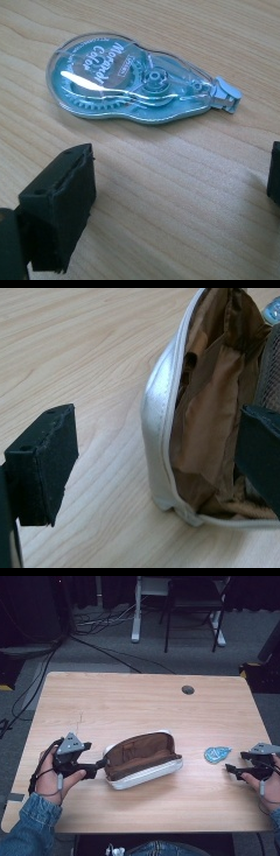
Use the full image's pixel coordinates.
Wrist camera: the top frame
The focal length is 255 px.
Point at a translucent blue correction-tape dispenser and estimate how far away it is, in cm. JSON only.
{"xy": [138, 88], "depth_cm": 11.7}
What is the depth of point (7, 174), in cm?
11.0
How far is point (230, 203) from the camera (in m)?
0.102
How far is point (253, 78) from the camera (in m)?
0.137
